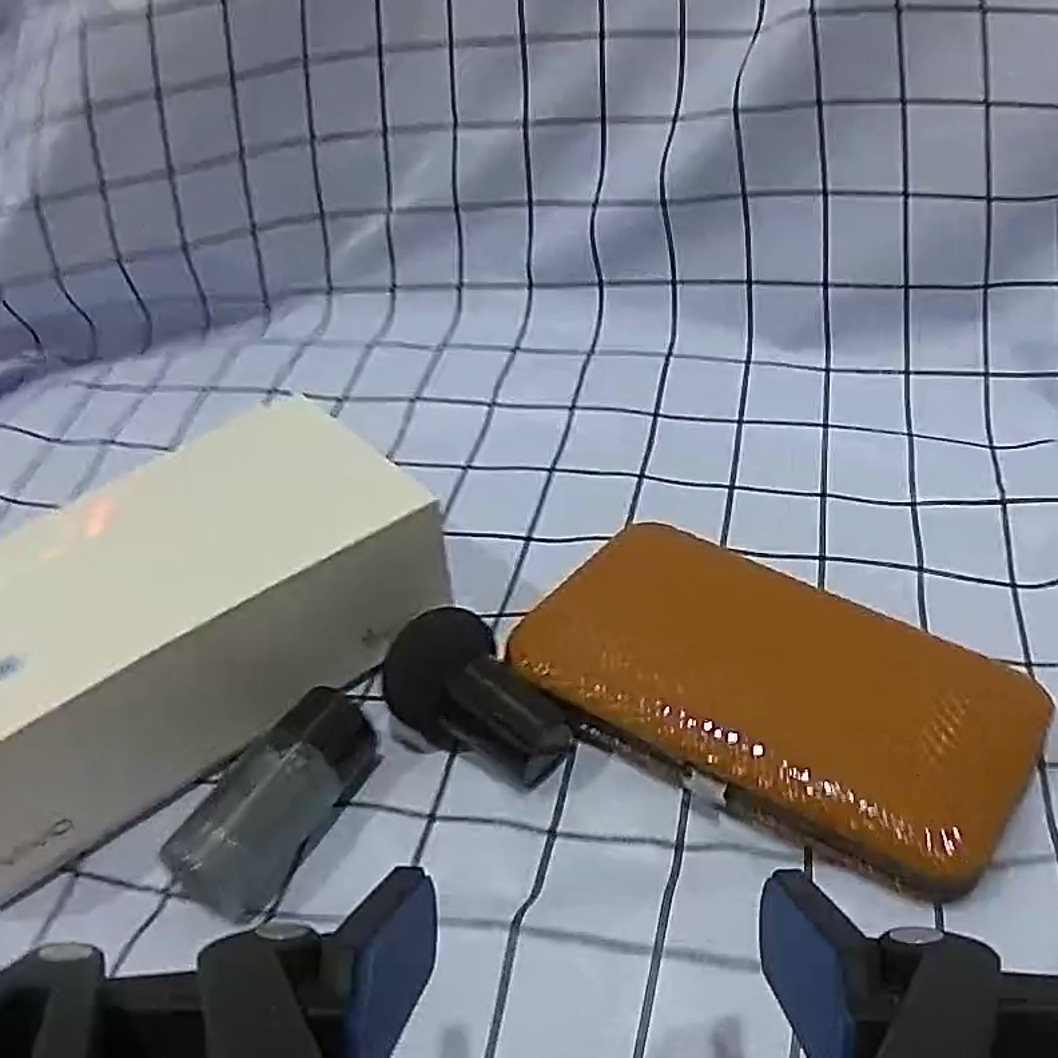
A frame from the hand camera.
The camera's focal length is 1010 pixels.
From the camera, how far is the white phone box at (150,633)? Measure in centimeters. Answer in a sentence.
The distance from the camera to the white phone box at (150,633) is 25.1 cm.
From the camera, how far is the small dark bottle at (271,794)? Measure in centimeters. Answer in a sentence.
The distance from the camera to the small dark bottle at (271,794) is 25.1 cm.
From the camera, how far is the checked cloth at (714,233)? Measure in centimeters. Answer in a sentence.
The distance from the camera to the checked cloth at (714,233) is 40.5 cm.
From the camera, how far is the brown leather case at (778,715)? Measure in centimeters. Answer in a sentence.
The distance from the camera to the brown leather case at (778,715) is 26.8 cm.
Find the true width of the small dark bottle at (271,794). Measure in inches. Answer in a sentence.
A grasp on the small dark bottle at (271,794) requires a jaw opening of about 1.3 in.
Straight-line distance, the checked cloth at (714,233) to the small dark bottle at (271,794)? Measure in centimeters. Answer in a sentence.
The estimated distance from the small dark bottle at (271,794) to the checked cloth at (714,233) is 29.8 cm.
